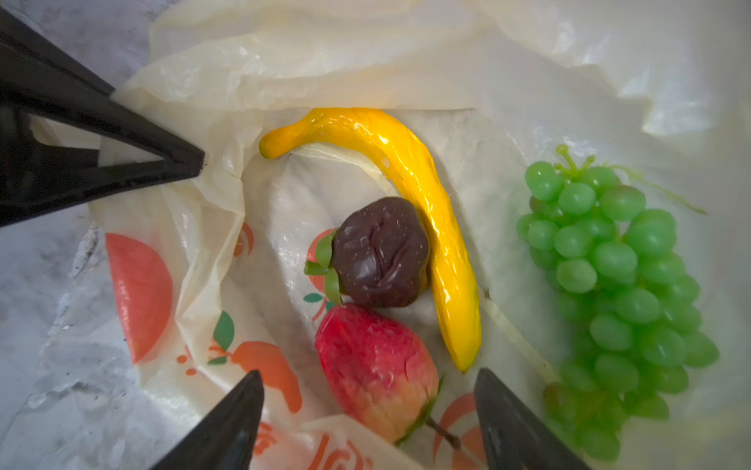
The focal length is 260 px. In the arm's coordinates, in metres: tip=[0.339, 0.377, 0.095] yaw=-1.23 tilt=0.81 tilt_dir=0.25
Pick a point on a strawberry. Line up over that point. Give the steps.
Strawberry: at (373, 366)
Where the gripper would land: (366, 374)
Error right in the picture ≈ 0.004 m
Error up in the picture ≈ 0.004 m
Picture right, in the arm's axes = (cos(yaw), sin(yaw)) = (cos(-1.23), sin(-1.23)) = (0.334, -0.942)
Picture up, in the arm's axes = (-sin(yaw), cos(yaw)) = (0.942, 0.334)
Move = error right * picture right + error up * picture up = 0.004 * (0.334, -0.942) + 0.004 * (0.942, 0.334) = (0.005, -0.002) m
Goal = tip + move = (0.339, 0.377) + (0.005, -0.002) = (0.344, 0.375) m
Length of the move = sqrt(0.005^2 + (-0.002)^2) = 0.005 m
Lined up before the move (within 0.02 m)? 0.005 < 0.02, so yes
